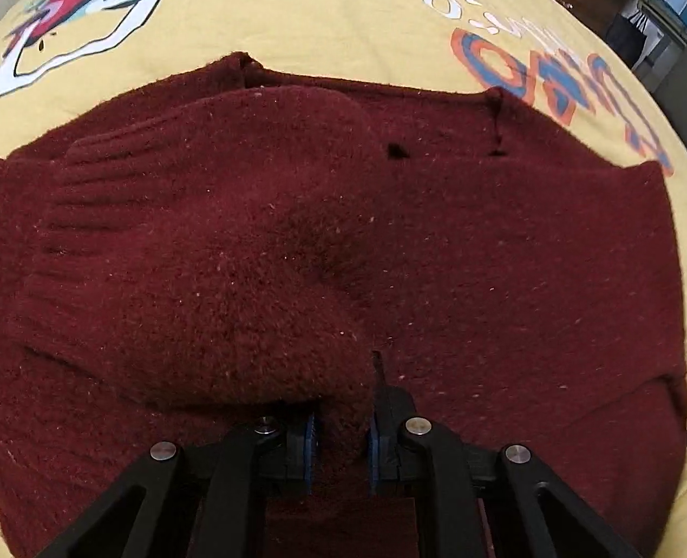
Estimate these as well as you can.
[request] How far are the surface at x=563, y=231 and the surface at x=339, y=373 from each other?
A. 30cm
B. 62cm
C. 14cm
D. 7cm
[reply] C. 14cm
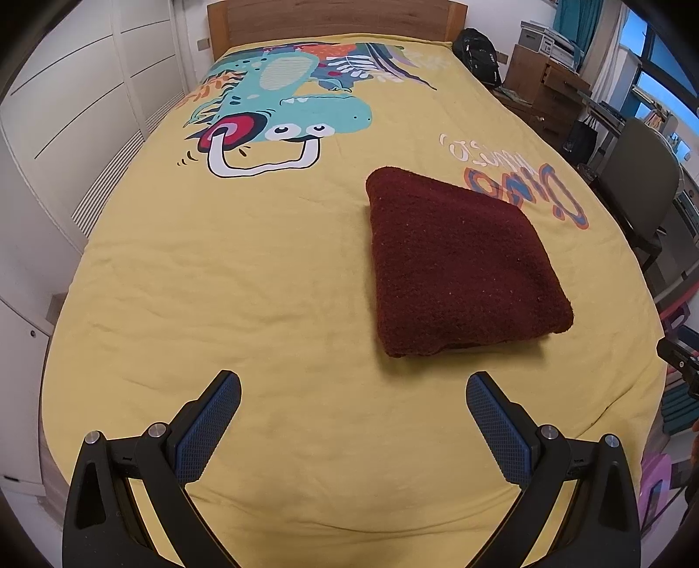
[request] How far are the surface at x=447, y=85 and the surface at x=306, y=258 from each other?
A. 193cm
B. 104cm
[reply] B. 104cm
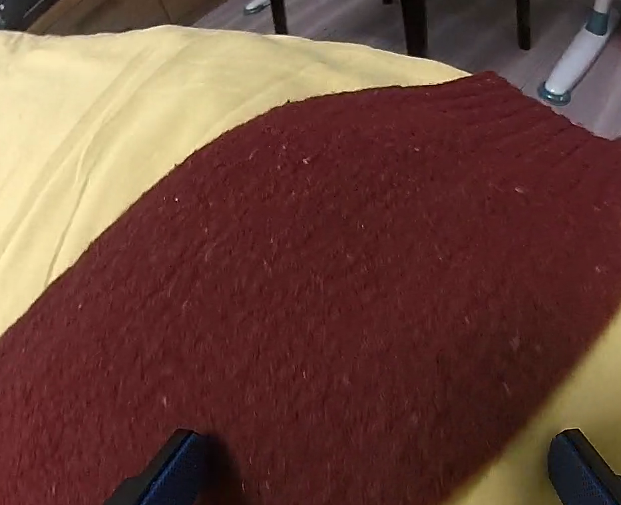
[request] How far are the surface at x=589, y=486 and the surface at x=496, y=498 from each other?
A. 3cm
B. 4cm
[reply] A. 3cm
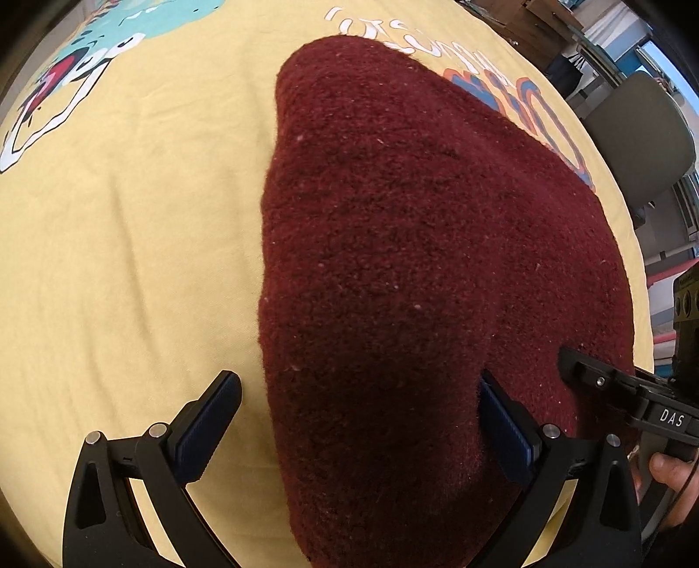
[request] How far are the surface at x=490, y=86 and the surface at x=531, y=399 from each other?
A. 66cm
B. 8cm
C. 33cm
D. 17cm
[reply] C. 33cm
